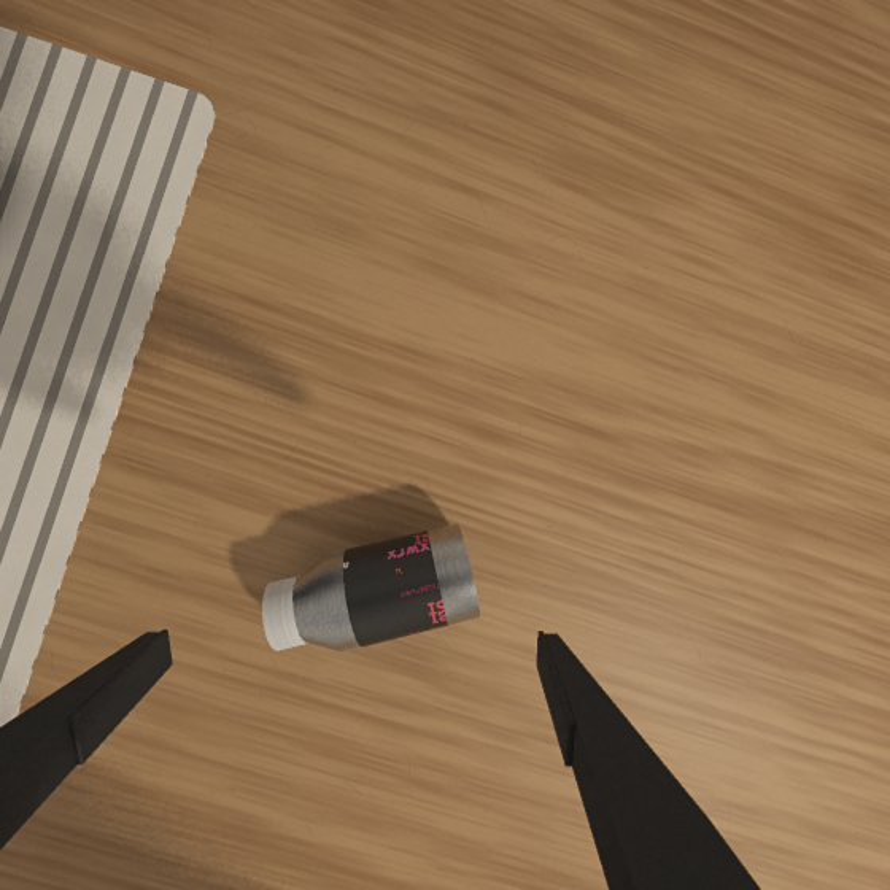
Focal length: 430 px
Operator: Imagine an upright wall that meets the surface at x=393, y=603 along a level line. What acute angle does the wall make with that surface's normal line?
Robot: about 1°
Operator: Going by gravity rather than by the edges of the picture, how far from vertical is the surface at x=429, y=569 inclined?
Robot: about 65°
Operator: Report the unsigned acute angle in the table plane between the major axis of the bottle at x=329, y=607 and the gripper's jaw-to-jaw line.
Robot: about 12°
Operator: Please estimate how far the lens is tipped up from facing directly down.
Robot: about 5°
